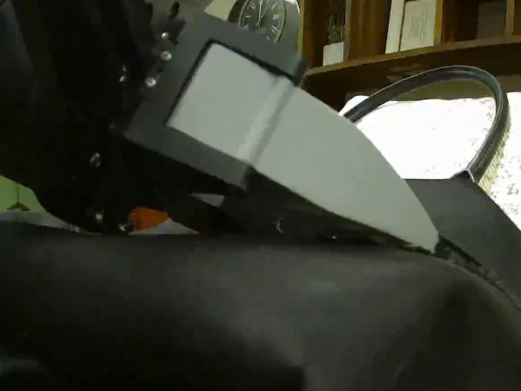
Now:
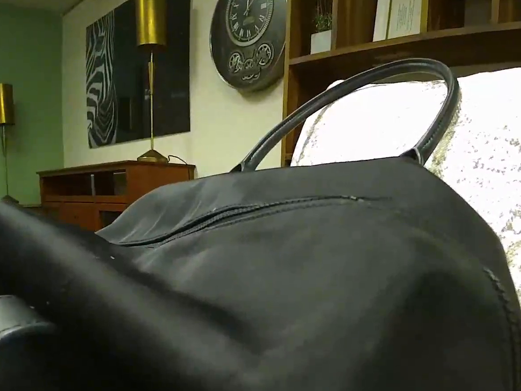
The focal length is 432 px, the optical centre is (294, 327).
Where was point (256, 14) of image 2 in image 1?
[268, 25]
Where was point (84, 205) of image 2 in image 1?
hidden
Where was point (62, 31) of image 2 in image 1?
hidden
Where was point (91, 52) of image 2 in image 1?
hidden
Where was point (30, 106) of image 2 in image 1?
hidden
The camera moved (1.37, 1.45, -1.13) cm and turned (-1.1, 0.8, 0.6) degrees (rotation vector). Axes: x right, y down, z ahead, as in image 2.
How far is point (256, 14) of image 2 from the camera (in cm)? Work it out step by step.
Match in image 1: (268, 25)
Lens distortion: too large to triangulate
Depth ≈ 201.4 cm
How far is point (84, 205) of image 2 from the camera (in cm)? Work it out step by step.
Match in image 1: hidden, so can't triangulate
Depth ≈ 303.1 cm
